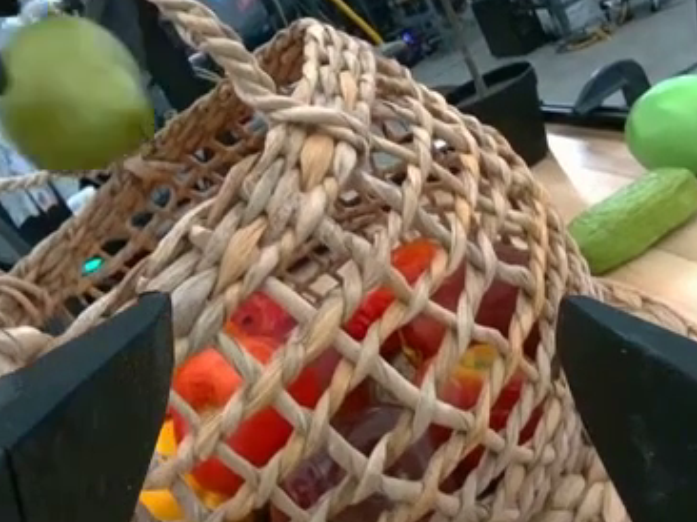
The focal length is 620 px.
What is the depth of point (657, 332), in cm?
8.9
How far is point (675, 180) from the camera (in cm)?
44.9
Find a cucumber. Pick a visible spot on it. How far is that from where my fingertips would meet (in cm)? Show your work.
Where the fingertips would meet: at (376, 316), depth ≈ 10.9 cm
Cucumber: at (619, 227), depth ≈ 43.6 cm
Forward = object depth - fingertip depth = 43.6 - 10.9 = 32.7 cm
Right of the fingertips ≈ 20.5 cm
Down from the fingertips ≈ -0.7 cm
Distance = √(forward² + right² + down²) = √(32.7² + 20.5² + (-0.7)²) = 38.6 cm
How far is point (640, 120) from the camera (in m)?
0.48
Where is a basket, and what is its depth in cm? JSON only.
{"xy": [318, 166], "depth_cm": 19.1}
